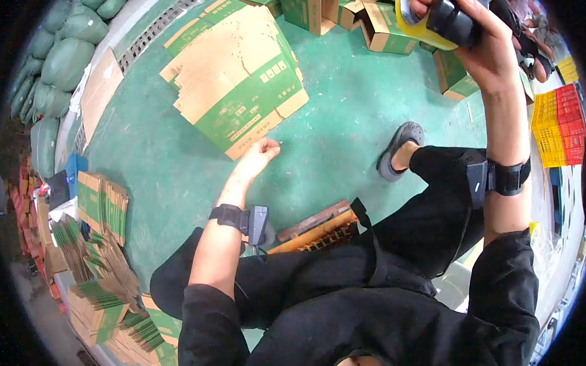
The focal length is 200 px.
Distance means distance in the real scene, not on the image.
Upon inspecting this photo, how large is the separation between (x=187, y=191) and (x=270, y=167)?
36.5 centimetres

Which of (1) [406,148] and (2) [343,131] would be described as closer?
(1) [406,148]

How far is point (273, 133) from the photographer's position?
0.68 metres

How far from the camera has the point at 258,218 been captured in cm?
32.5

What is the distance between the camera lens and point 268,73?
0.54 meters

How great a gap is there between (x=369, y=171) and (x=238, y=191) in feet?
1.63

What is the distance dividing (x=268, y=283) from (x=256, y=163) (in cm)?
23.4

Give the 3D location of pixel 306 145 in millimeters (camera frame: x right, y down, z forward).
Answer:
(47, -131, 674)

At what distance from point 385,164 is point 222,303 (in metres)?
0.59

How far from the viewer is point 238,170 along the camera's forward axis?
34.0cm

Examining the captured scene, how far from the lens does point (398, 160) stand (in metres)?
0.55

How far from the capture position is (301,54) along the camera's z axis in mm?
679

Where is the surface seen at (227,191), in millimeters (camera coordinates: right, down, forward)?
(-109, 14, 317)

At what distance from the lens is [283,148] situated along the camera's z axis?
67.8cm

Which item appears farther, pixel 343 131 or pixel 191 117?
pixel 343 131

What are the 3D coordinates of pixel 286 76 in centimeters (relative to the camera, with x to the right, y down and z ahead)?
(-2.1, -34.5, 57.3)

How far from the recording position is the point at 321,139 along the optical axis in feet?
2.19

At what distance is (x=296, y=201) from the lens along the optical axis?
0.68 metres

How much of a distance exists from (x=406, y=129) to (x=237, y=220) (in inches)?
24.44

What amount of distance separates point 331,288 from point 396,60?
35.42 inches
